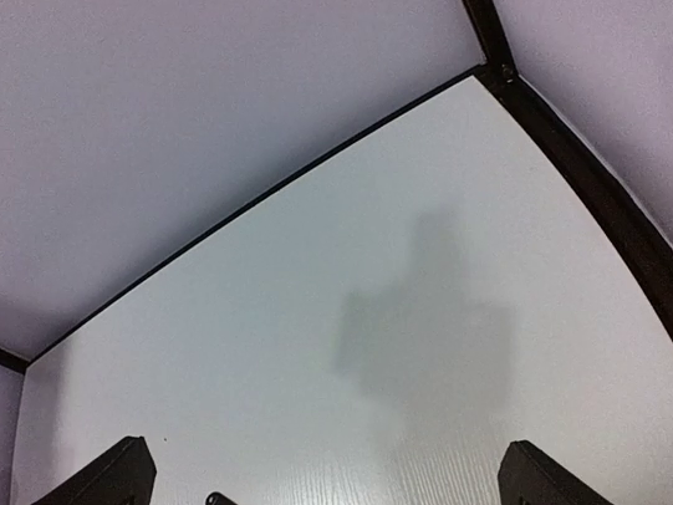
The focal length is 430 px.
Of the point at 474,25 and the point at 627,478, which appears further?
the point at 474,25

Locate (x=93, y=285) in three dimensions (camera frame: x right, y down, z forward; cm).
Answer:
(-45.5, 6.2, 71.0)

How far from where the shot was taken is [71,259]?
0.65 metres

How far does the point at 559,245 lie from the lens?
33.4 centimetres

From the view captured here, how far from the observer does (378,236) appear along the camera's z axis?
44.7 cm

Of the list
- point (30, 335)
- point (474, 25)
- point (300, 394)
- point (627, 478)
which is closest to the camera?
point (627, 478)

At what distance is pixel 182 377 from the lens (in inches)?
19.71

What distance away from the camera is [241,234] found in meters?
0.58

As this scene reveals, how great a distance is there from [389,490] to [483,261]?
0.698ft

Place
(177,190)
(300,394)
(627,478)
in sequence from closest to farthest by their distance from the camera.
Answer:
(627,478)
(300,394)
(177,190)

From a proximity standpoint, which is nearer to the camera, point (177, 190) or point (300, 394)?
point (300, 394)

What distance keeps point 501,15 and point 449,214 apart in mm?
252

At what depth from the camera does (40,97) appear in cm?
42.9

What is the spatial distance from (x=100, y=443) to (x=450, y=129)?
0.65 metres

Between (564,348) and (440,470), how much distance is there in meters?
0.13

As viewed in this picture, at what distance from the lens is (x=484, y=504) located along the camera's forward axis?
0.26 metres

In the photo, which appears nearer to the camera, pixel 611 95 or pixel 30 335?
pixel 611 95

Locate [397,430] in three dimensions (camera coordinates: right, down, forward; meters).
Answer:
(0.051, 0.148, 0.331)

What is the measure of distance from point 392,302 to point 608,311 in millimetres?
196

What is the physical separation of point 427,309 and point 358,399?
102mm

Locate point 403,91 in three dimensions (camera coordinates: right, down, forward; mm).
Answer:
(90, -214, 535)

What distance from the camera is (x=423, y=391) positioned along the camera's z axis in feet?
1.11

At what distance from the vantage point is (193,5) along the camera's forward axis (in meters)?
0.40
